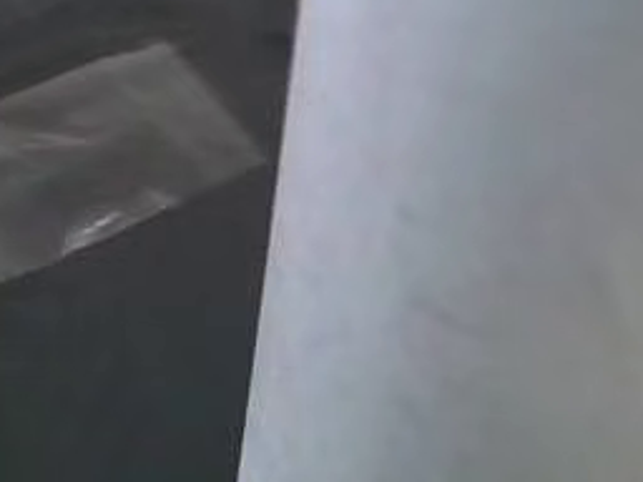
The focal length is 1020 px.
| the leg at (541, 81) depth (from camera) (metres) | 0.05 |
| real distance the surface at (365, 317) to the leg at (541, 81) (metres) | 0.02 |
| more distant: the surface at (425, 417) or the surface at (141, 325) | surface at (141, 325) |
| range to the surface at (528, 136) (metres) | 0.05 |
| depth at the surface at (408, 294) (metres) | 0.06 |
